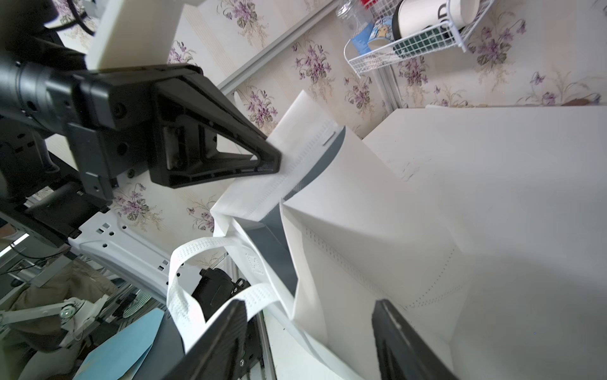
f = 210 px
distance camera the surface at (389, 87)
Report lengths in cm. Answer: 77.9 cm.
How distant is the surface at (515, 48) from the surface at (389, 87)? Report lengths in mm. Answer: 364 mm.
